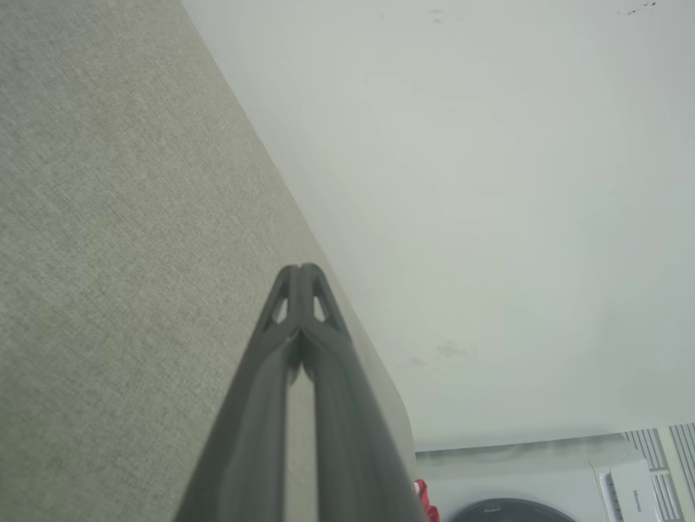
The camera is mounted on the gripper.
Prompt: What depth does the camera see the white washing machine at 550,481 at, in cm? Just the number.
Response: 108.6

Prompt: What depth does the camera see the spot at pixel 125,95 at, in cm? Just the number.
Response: 20.9

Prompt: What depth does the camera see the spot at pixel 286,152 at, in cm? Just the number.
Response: 62.5

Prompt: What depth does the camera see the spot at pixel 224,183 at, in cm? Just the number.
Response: 29.0

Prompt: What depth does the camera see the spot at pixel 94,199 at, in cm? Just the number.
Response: 17.0

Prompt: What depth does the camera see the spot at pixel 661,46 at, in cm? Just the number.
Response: 52.6

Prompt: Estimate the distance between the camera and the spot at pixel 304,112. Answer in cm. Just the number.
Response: 58.3

